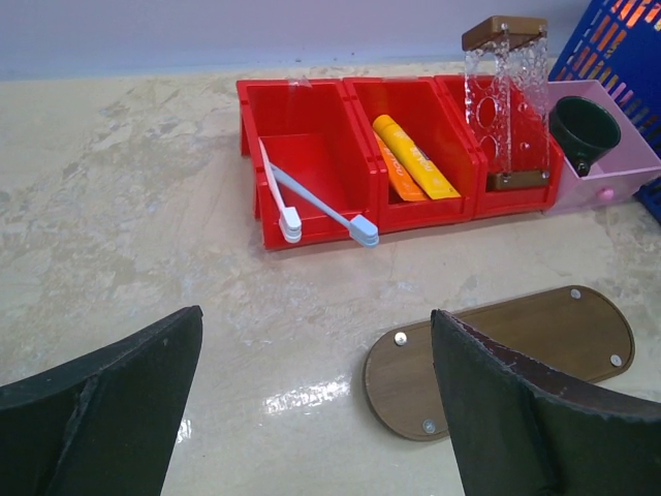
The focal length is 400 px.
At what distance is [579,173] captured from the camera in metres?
0.48

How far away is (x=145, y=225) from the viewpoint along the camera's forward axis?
1.352ft

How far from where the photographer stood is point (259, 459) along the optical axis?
330mm

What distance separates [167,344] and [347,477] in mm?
280

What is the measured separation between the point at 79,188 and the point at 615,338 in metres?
0.59

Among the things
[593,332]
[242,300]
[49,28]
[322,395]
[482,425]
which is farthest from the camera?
[49,28]

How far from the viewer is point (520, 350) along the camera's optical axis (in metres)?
0.40

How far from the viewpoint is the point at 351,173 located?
44.6 cm

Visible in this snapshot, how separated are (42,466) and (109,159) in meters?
0.45

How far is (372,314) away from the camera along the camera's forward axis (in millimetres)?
413

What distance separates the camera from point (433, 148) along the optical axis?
49.9 cm

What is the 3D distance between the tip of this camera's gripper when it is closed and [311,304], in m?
0.26

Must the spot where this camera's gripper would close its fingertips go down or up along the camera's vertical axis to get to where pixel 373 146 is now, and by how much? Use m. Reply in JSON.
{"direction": "up", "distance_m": 0.133}

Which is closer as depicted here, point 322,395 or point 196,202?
point 322,395

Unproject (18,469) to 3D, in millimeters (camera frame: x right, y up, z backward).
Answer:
(-49, -34, -62)

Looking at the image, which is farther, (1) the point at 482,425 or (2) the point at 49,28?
(2) the point at 49,28

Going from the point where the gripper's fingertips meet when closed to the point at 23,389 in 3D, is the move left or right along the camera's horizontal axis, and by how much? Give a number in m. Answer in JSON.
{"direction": "left", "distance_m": 0.051}

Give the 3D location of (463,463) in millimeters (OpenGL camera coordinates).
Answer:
(35, -59, -110)

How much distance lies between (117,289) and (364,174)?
10.38 inches

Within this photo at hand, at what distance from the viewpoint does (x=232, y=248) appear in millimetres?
419

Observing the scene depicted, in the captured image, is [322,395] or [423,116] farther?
[423,116]

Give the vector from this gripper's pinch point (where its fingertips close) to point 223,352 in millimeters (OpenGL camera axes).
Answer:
(-95, -68, -218)

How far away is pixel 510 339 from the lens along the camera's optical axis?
1.313 ft

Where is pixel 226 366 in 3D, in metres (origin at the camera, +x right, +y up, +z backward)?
(-0.099, -0.103, -0.361)

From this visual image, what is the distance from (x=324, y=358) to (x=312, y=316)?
0.04 meters

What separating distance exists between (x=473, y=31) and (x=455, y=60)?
0.22 metres

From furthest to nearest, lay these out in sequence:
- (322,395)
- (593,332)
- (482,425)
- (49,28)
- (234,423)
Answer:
(49,28) → (593,332) → (322,395) → (234,423) → (482,425)
